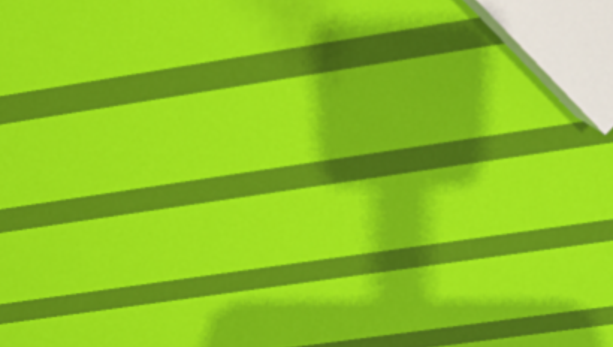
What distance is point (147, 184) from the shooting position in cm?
19.9

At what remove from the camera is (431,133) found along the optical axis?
174mm

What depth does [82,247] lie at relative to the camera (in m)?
0.212

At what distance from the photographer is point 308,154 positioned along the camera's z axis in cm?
18.4

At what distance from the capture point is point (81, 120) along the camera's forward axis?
19.6 cm

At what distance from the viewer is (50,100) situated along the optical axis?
0.195m

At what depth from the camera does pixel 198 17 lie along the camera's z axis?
178mm

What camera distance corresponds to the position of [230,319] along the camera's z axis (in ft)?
0.692

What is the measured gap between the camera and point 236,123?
0.186 m
